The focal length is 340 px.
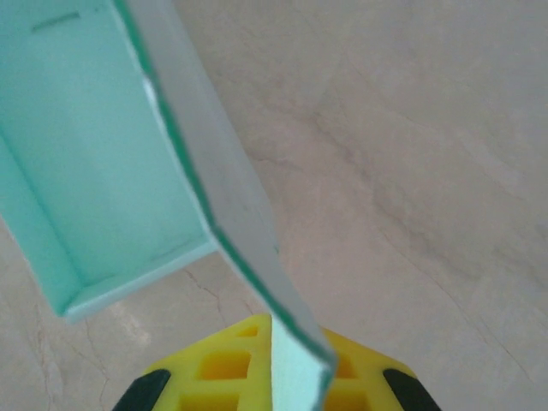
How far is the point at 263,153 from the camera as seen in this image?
0.206 m

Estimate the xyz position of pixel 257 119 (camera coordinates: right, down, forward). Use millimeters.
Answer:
(-8, -53, 204)

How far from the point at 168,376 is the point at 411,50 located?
22.1 centimetres

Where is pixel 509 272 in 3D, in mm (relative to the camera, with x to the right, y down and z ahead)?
(161, 44, 224)

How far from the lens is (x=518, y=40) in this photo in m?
0.211

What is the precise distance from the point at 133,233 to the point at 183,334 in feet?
0.235

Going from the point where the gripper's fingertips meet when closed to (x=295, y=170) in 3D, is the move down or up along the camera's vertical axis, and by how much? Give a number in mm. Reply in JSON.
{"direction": "up", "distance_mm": 57}

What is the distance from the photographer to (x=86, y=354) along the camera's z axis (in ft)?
0.685

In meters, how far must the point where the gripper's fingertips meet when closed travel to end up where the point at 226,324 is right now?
0.130

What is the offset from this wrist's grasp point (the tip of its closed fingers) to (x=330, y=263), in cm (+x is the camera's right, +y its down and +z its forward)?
(3.7, 0.1, 12.2)

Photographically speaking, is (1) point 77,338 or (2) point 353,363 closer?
(2) point 353,363

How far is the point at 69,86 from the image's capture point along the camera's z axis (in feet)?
0.614

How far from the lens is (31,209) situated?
0.191 metres

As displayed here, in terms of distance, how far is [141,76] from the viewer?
0.631 ft

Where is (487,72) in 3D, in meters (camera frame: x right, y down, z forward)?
(0.138, -0.085, 0.211)

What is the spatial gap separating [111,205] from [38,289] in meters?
0.072

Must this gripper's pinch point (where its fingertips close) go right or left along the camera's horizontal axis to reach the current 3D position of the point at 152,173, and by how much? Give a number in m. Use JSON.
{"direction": "left", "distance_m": 0.070}

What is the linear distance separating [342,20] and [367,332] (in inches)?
7.78

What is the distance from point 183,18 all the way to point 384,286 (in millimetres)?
206

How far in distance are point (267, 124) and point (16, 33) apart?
146 millimetres

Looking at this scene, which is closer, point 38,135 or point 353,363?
point 353,363

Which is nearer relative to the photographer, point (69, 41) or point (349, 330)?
point (69, 41)

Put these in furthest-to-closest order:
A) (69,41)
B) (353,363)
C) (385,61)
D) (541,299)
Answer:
(541,299) > (385,61) > (69,41) > (353,363)

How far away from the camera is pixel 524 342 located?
229mm

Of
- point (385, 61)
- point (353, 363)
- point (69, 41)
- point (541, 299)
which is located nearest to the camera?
point (353, 363)

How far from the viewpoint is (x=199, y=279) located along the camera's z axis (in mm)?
210

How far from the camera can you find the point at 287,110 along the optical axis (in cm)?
20.5
